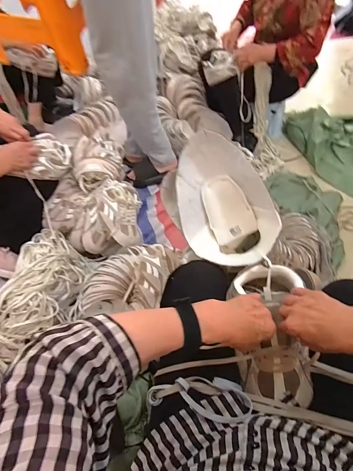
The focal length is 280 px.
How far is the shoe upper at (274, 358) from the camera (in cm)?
49.1
